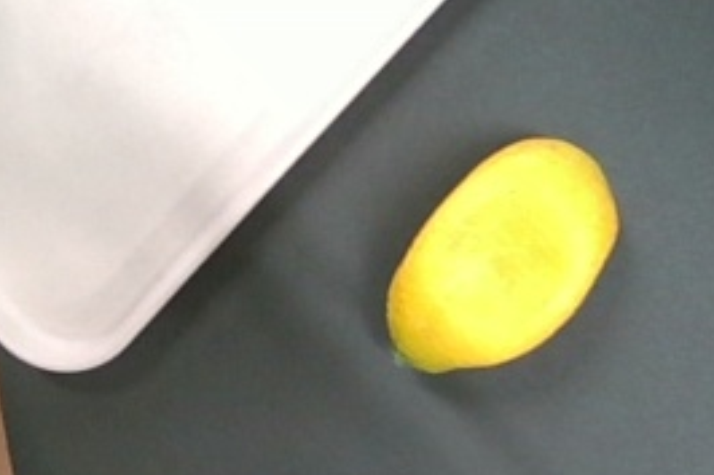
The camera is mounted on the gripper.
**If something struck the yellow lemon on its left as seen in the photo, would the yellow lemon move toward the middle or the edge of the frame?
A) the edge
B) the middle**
A

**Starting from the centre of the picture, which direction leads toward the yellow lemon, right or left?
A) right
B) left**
A

